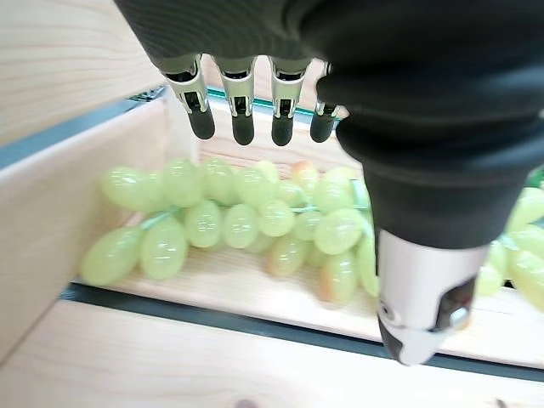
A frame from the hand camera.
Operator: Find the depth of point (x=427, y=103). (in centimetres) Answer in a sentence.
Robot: From where the picture was taken, point (x=427, y=103) is about 4.3cm away.
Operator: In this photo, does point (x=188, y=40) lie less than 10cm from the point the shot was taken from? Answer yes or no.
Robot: yes
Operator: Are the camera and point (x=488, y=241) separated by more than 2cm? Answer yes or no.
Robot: yes
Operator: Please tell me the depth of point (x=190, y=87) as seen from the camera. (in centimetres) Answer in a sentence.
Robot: From the viewpoint of this photo, point (x=190, y=87) is 12.2cm away.
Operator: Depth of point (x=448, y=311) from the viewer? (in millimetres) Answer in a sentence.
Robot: Seen from the camera, point (x=448, y=311) lies at a depth of 70mm.
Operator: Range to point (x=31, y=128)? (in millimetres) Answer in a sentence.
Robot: Point (x=31, y=128) appears at a camera distance of 91mm.
